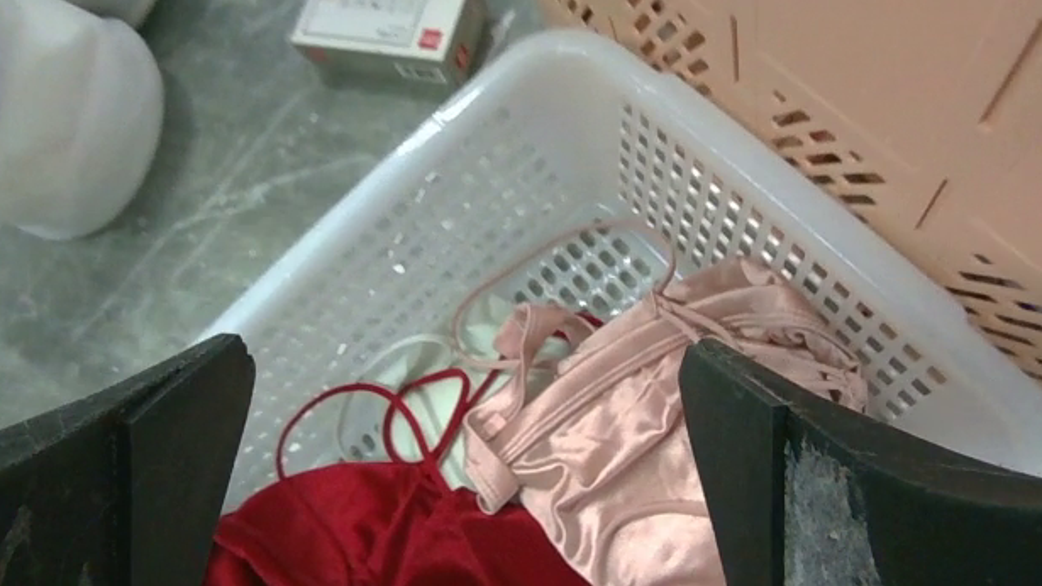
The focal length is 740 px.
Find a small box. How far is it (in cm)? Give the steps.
Pixel: (392, 27)
Edge pixels: (299, 18), (481, 38)
Size in pixels = √((481 − 299)² + (38 − 18)²) = 183 px
Physical size ≈ 11.8 cm
Distance = focal length × physical size / size in pixels = 740 × 11.8 / 183 = 47.7 cm
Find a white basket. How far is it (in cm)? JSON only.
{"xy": [576, 138], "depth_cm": 35.5}
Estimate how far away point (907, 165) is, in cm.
20.6
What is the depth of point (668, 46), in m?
0.296
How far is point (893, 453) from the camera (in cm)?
8.3
